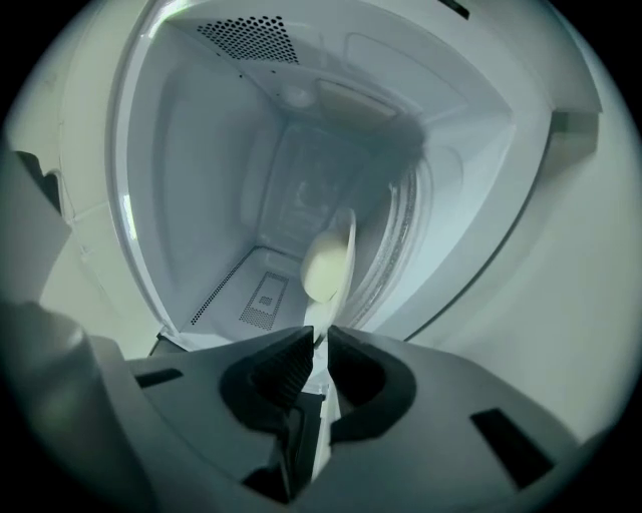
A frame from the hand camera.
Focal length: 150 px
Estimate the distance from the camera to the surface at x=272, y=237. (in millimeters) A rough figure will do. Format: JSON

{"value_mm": 339}

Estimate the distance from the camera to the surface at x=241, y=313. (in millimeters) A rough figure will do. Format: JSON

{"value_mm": 215}

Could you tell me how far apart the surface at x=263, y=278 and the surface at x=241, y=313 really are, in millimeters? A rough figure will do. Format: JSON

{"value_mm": 93}

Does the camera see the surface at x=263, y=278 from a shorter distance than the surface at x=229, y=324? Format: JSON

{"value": false}

